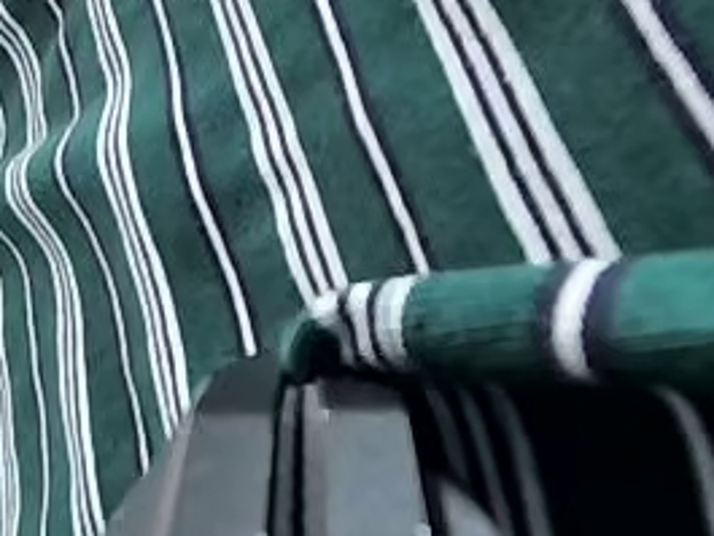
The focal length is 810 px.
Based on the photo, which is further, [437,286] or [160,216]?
[160,216]

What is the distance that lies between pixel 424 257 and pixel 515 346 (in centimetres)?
4.0

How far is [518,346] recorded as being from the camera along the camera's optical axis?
7.0cm

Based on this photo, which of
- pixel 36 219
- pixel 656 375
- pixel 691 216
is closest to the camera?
pixel 656 375

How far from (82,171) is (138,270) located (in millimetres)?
34

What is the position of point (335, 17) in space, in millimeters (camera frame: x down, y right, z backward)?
(-40, -4, -129)

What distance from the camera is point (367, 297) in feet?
0.263

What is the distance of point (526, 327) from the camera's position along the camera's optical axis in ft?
0.226

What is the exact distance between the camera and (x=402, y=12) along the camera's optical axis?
119 mm

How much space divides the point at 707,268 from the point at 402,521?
0.031 metres

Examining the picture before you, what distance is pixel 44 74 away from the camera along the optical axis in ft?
0.662

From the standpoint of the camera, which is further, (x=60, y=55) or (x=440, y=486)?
(x=60, y=55)

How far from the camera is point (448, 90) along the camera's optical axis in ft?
0.365

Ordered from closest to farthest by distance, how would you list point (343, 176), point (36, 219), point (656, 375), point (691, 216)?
point (656, 375)
point (691, 216)
point (343, 176)
point (36, 219)

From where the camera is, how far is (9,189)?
192 millimetres

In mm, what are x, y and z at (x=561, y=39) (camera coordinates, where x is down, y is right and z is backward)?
(-28, 25, -101)

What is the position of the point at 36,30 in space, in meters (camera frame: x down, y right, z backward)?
(-0.062, -0.084, -0.208)

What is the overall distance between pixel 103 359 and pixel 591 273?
114mm

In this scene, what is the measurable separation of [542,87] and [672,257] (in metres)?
0.040

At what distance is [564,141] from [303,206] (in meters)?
0.043

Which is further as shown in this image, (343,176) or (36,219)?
(36,219)

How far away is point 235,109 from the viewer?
0.466ft

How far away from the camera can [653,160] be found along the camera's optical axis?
92mm
